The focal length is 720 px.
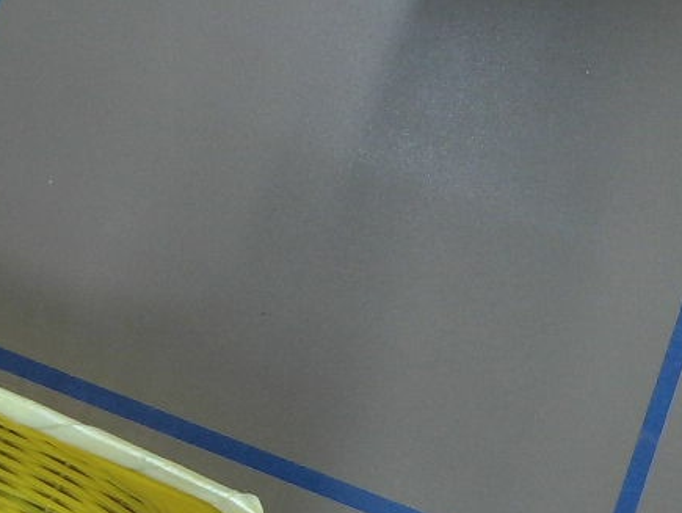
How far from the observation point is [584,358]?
36.4 cm

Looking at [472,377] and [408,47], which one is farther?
[408,47]

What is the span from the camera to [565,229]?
37.3 centimetres

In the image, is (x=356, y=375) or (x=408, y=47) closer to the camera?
(x=356, y=375)

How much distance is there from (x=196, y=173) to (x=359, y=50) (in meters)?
0.108

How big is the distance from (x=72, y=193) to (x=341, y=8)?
17.1 centimetres

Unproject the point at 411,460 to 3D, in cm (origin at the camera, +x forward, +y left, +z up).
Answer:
(35.6, -3.5, -10.1)

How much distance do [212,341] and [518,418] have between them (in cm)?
15.8

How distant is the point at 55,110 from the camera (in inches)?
14.90

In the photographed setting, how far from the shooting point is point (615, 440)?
14.12 inches

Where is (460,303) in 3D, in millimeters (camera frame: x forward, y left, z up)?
(367, -60, -24)

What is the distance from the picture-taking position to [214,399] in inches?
14.13

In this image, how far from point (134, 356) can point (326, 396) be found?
0.099m

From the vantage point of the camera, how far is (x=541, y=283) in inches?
14.54

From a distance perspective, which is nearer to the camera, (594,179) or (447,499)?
(447,499)

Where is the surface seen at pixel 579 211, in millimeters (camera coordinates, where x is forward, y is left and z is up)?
(375, -123, 23)

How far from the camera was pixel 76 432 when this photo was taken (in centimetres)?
27.8

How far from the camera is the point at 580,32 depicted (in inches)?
15.30

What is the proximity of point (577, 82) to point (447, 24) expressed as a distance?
2.96 inches

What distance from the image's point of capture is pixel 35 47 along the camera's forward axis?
0.383 meters

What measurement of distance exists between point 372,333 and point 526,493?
4.28 inches
